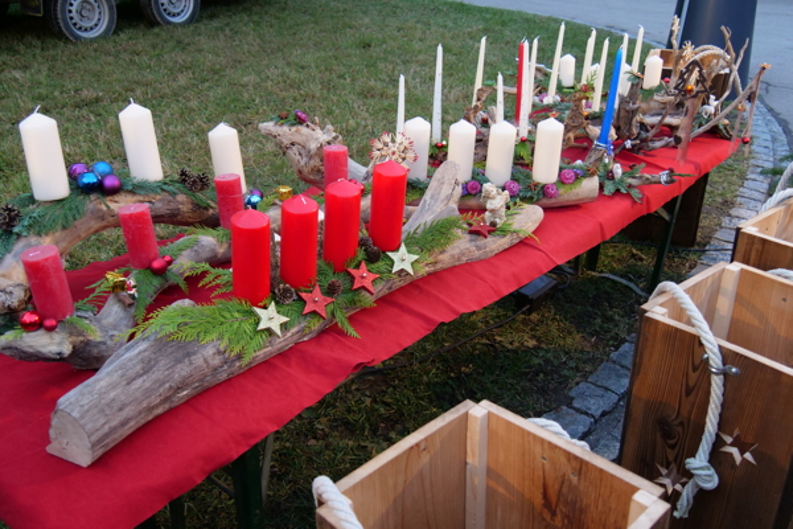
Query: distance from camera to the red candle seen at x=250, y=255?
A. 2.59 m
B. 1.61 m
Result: B
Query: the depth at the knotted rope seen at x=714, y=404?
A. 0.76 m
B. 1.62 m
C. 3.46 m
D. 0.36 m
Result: B
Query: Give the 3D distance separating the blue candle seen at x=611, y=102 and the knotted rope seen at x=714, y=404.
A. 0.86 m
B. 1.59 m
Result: A
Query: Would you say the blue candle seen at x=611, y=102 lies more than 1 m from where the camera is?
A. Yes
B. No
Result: A
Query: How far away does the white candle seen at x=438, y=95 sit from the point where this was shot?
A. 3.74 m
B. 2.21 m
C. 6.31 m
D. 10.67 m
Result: B
